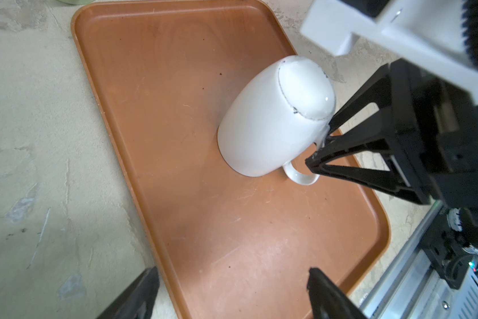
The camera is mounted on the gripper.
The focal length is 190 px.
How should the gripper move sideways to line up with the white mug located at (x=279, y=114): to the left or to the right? Right.
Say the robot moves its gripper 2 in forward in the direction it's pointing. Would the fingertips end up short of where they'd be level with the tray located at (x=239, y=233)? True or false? True.
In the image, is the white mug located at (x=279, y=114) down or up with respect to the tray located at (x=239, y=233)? Up.
